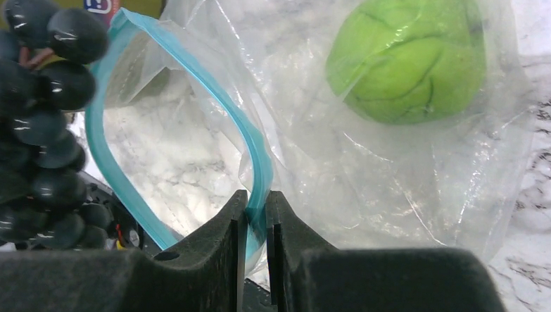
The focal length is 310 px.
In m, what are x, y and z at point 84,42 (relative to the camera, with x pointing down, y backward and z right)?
(-0.038, -0.101, -0.064)

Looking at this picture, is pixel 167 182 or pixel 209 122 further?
pixel 167 182

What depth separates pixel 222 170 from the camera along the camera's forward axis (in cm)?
31.1

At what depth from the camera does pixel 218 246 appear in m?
0.079

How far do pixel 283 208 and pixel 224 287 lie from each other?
48 millimetres

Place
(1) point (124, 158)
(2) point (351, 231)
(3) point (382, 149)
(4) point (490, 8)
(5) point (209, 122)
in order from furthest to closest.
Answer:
1. (1) point (124, 158)
2. (5) point (209, 122)
3. (2) point (351, 231)
4. (3) point (382, 149)
5. (4) point (490, 8)

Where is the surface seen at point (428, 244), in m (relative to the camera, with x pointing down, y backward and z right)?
(0.055, -0.190, 0.096)

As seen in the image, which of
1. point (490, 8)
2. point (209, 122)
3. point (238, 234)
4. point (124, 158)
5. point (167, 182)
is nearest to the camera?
point (238, 234)

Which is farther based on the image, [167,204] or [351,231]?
[167,204]

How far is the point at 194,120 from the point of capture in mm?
327

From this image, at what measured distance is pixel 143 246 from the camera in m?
0.469

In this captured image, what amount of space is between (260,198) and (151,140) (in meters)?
0.322

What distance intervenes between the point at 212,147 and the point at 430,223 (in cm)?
21.2

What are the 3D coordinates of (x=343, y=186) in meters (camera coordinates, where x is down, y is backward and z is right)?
(0.022, -0.223, 0.049)

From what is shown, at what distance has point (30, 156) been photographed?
0.127 metres

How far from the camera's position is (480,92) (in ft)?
0.521

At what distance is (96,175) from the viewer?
22.24 inches

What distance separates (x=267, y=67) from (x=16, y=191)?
0.599 ft

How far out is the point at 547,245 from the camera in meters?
0.152

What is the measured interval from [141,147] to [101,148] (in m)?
0.273

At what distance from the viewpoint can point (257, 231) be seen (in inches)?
4.92

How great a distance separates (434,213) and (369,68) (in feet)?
0.336

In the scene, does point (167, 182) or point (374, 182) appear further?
point (167, 182)
